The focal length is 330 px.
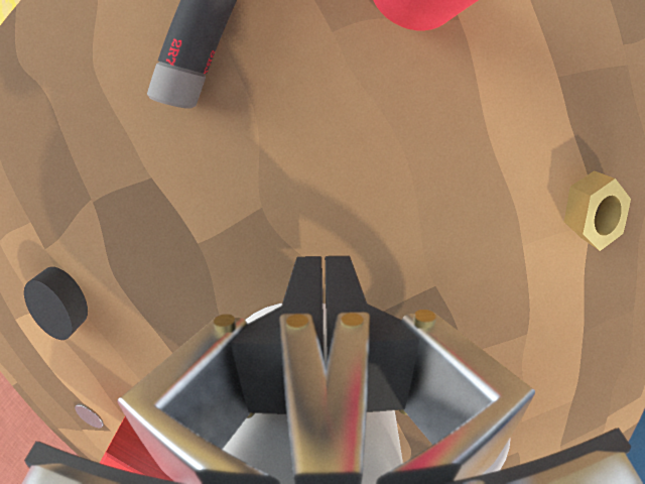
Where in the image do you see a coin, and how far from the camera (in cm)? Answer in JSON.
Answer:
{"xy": [89, 415], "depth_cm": 17.2}

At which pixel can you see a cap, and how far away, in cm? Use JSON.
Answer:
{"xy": [55, 303], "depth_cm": 11.7}

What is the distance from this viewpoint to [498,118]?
0.098m

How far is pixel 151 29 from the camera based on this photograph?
0.292ft

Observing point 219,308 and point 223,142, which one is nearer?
point 223,142

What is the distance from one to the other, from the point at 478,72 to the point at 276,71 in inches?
2.61

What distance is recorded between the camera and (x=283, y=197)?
112 mm

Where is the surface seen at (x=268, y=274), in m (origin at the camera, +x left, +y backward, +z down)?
(0.020, -0.124, 0.012)

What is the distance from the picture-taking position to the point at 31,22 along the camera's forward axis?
8.2 cm

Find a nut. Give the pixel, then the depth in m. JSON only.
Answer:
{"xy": [608, 212], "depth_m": 0.102}

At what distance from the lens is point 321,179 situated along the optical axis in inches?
4.30

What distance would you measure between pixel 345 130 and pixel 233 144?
3.7 centimetres

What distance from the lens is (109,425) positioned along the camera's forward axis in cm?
17.6

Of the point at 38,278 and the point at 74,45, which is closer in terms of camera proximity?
the point at 74,45

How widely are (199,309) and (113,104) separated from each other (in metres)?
0.089

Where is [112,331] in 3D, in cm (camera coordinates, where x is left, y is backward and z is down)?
(10.5, -14.0, 4.5)

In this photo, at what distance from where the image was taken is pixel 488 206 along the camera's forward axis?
110mm

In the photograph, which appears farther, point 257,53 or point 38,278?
point 38,278

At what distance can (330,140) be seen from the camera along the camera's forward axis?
0.104 metres

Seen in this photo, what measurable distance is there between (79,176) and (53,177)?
0.017m
